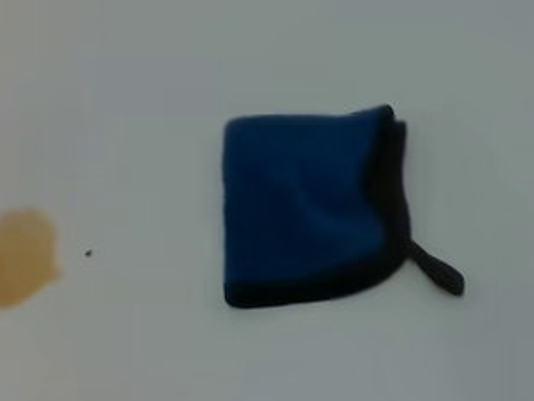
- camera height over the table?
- 48.9cm
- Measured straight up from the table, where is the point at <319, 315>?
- 0.0cm
